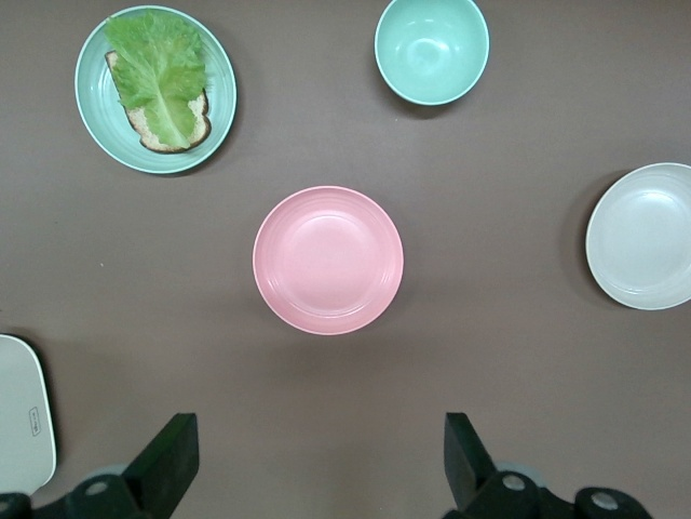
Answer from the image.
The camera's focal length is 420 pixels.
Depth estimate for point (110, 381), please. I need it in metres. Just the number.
0.597

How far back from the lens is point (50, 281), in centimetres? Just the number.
57.5

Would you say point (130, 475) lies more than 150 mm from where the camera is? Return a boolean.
false

